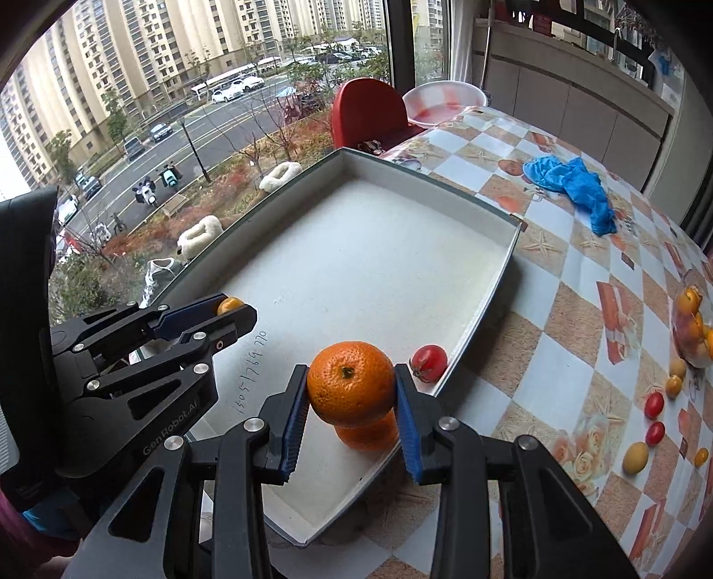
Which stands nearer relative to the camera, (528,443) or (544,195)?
(528,443)

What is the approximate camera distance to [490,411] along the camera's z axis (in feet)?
0.523

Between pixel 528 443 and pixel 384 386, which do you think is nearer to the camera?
pixel 528 443

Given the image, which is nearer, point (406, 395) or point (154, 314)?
point (406, 395)

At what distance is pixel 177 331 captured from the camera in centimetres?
14.3

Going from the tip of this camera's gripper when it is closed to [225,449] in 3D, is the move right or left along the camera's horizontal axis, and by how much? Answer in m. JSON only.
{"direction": "left", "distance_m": 0.036}

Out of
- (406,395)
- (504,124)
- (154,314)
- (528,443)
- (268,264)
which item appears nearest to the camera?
(528,443)

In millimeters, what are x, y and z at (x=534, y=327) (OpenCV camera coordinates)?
(150, 19, 187)

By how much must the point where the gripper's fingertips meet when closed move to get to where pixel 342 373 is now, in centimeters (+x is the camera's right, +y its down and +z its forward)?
(-0.4, -1.1, -2.9)

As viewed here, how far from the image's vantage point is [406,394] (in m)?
0.093

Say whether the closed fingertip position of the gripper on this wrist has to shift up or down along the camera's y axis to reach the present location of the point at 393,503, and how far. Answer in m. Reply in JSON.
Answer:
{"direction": "down", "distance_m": 0.087}

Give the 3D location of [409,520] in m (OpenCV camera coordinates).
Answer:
(0.037, 0.135, 0.128)

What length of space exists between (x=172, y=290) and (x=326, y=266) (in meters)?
0.136

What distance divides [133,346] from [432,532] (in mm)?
216

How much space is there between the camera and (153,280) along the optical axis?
2.134ft

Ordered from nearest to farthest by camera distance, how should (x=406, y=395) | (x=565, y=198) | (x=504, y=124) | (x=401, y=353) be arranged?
(x=406, y=395) < (x=401, y=353) < (x=565, y=198) < (x=504, y=124)

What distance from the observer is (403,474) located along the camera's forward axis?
14.6 centimetres

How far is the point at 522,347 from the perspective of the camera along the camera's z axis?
18.0 centimetres

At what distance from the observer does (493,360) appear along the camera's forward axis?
0.178m

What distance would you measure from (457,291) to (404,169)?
13.6 centimetres

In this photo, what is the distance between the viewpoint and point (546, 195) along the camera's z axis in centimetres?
27.4

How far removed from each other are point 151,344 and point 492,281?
11.33 inches

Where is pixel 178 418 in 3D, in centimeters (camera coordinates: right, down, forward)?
(-6.6, 4.4, 8.4)

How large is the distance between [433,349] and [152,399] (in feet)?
0.511

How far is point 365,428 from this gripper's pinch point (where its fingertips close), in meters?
0.028

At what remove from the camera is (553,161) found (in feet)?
0.983

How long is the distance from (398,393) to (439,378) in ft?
0.241
